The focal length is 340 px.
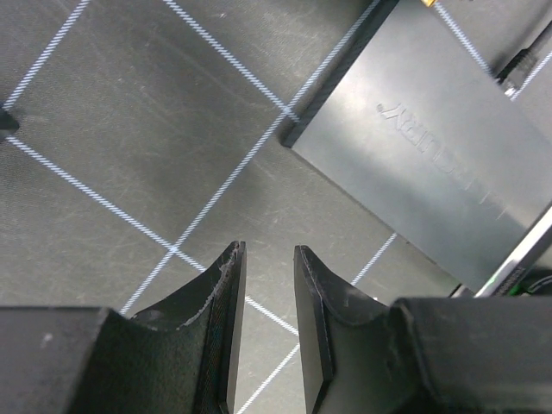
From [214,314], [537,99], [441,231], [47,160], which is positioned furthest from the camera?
[537,99]

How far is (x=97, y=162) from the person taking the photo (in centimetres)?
18.0

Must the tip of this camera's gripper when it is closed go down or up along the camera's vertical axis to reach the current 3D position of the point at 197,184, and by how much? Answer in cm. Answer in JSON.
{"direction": "up", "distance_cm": 3.2}

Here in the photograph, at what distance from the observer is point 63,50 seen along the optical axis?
0.165m

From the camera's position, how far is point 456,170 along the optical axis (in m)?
0.195

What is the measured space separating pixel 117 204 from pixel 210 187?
0.052 meters

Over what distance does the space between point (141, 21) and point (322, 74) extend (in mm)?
98

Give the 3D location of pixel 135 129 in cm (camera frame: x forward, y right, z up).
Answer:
(18.0, -7.5, 4.2)

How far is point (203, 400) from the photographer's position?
7.0 centimetres

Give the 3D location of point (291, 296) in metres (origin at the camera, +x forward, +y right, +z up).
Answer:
(0.223, 0.010, -0.057)

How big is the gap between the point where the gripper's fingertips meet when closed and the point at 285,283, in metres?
0.077

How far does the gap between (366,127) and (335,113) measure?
0.063 feet

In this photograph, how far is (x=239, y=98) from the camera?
0.186 m

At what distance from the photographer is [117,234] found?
19.1cm

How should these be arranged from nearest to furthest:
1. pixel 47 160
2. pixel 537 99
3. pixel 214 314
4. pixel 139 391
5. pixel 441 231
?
pixel 139 391
pixel 214 314
pixel 47 160
pixel 441 231
pixel 537 99

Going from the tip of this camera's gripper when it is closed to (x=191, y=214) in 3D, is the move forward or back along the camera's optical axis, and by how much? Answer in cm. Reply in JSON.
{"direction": "forward", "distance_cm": 4.7}

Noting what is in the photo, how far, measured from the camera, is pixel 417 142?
186 mm

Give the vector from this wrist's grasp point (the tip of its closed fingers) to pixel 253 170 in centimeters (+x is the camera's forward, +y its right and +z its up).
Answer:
(4.8, -1.0, 4.1)

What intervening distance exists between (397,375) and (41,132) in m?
0.198

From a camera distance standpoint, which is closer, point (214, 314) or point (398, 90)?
point (214, 314)

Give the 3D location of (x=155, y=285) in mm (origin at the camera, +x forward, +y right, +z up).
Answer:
(203, -73, -46)

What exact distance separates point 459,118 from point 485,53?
5.7cm

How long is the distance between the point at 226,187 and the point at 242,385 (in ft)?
0.454

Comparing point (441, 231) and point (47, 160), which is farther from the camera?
point (441, 231)

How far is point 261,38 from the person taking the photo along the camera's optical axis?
18.1cm

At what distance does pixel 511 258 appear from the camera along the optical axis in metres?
0.241
